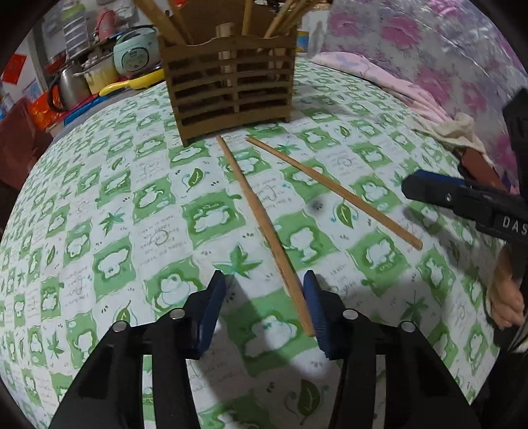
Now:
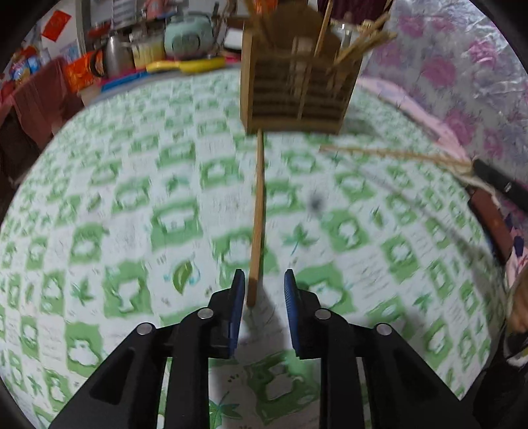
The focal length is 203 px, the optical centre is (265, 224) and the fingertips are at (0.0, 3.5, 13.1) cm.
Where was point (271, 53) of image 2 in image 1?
[187, 50]
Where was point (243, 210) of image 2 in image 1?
[173, 240]
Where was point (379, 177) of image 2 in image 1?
[343, 160]
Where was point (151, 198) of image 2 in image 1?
[92, 243]
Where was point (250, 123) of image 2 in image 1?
[183, 132]
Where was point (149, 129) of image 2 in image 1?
[94, 163]
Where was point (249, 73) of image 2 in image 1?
[168, 77]
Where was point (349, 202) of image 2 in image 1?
[304, 202]
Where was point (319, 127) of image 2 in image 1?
[264, 117]
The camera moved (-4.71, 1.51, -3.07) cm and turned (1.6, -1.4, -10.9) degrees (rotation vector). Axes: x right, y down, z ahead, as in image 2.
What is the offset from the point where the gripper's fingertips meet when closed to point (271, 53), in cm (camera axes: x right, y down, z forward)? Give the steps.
In image 1: (187, 50)
Lens distortion: too large to triangulate
Depth by eye ≈ 15.9 cm
Right of the camera ≈ 0.6 cm
Down from the camera ≈ -18.3 cm
From the fingertips = (right, down, depth) - fingertips = (0.6, -18.3, 15.9) - (0.0, 3.5, 13.1) = (0.6, -21.8, 2.8) cm
Is that point where the fingertips would close? no
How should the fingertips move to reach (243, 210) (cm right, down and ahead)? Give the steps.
In image 1: (173, 240)
Lens distortion: too large to triangulate
Depth by eye ≈ 17.1 cm
Right of the camera = (x - centre x) × depth / focal length = (243 - 265) × 17.1 / 203 = -1.9 cm
Down from the camera = (y - centre y) × depth / focal length = (210 - 224) × 17.1 / 203 = -1.2 cm
From the fingertips = (right, down, depth) - fingertips = (-1.9, -1.2, 17.1) - (0.0, 3.5, 13.1) = (-1.9, -4.7, 4.0) cm
Is that point where the fingertips would close? no
